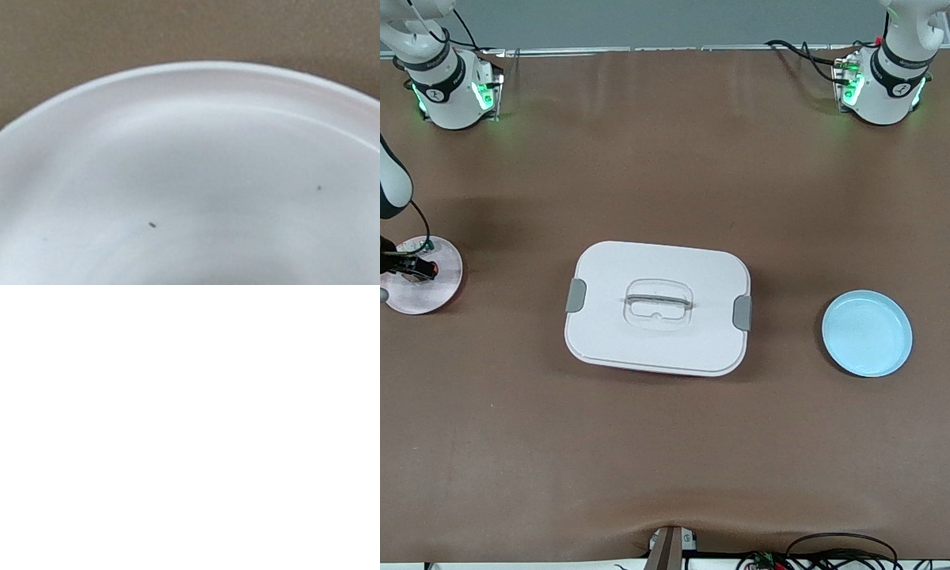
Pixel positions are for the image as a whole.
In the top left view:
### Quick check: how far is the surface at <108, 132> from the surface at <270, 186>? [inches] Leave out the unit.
1.8

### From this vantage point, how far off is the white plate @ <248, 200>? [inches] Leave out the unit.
6.3

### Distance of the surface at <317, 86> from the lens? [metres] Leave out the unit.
0.134

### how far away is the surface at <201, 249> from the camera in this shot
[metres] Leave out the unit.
0.165

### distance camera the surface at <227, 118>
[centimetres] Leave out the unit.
15.4

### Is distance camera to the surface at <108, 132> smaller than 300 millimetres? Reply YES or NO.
YES

